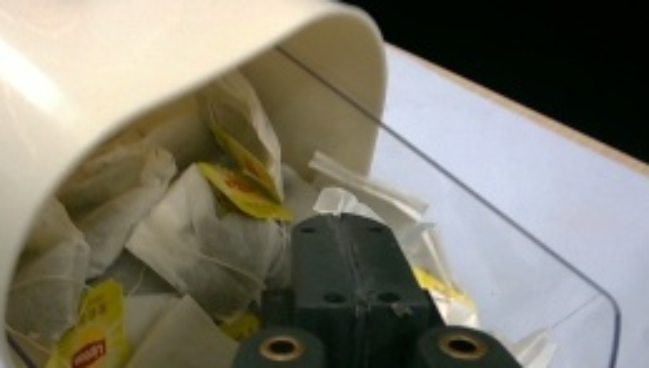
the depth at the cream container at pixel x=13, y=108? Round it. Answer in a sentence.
Its depth is about 10 cm.

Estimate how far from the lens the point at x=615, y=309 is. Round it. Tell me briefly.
About 34 cm.

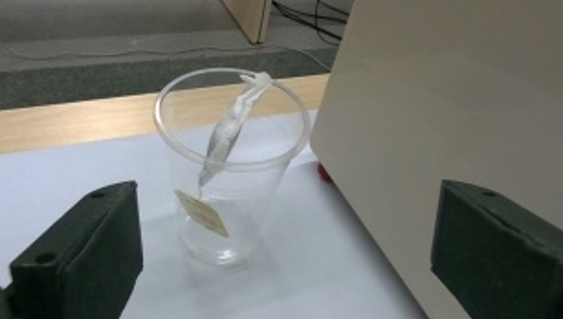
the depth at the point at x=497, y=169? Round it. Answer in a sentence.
Its depth is about 16 cm.

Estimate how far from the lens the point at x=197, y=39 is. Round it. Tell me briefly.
About 166 cm.

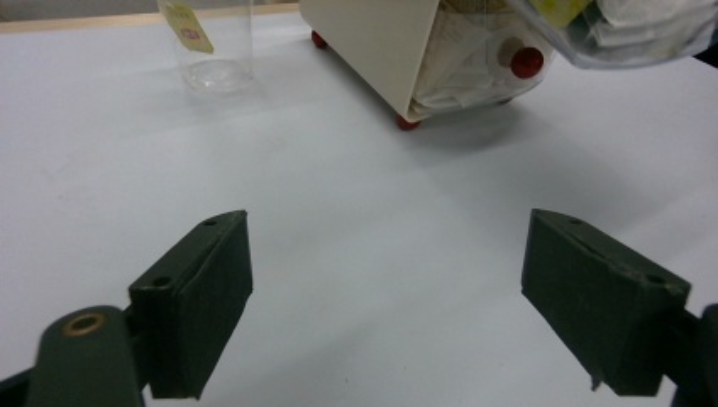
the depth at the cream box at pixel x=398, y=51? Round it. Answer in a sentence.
Its depth is about 21 cm.

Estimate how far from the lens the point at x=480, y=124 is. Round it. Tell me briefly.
About 27 cm.

